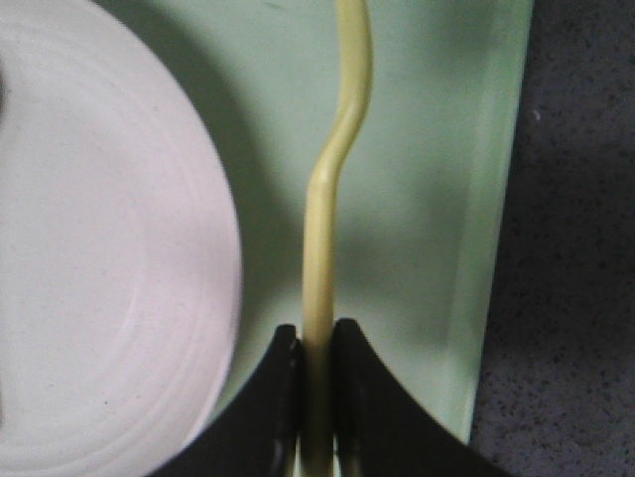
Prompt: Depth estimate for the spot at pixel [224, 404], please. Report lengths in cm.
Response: approx. 18.0 centimeters

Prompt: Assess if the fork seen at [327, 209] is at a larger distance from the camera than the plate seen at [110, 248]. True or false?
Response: false

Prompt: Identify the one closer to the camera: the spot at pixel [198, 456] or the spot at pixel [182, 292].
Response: the spot at pixel [198, 456]

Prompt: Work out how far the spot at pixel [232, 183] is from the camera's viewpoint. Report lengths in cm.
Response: approx. 17.3 centimeters

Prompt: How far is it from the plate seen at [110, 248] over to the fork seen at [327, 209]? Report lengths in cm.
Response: approx. 10.1 centimeters

